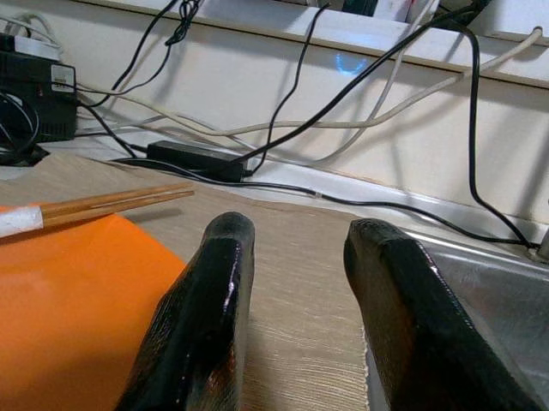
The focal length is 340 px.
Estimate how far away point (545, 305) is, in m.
0.396
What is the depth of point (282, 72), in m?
0.489
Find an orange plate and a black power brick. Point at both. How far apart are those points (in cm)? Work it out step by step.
Orange plate: pixel (82, 286), depth ~ 18.9 cm
Black power brick: pixel (199, 160), depth ~ 47.3 cm
Offset in the image plane ~ 10.3 cm
Depth offset = 47.3 - 18.9 = 28.4 cm
Straight-line distance = sqrt(offset in the image plane**2 + depth offset**2) = sqrt(10.3**2 + 28.4**2) = 30.2 cm
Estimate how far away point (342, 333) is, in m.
0.202
